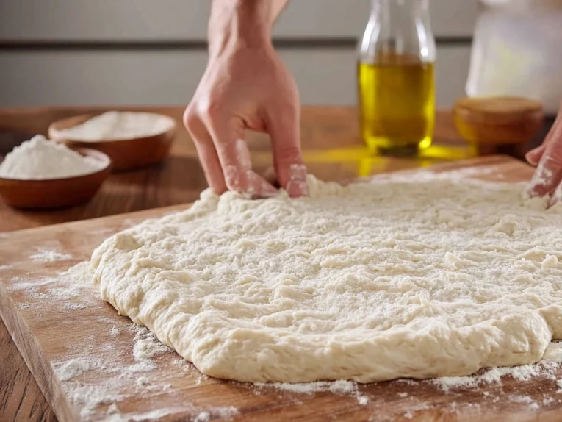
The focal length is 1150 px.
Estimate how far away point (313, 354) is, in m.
0.742
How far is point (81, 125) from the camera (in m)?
1.187
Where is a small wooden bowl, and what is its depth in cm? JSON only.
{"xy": [119, 148], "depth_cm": 112.7}
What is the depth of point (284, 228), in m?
0.901
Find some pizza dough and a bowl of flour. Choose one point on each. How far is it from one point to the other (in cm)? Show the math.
Pizza dough: at (380, 281), depth ≈ 81.4 cm
Bowl of flour: at (119, 136), depth ≈ 118.0 cm
Difference in the image plane ≈ 29.4 cm
Depth difference = 118.0 − 81.4 = 36.6 cm
Total distance = √(difference in the image plane² + depth difference²) = √(29.4² + 36.6²) = 46.9 cm
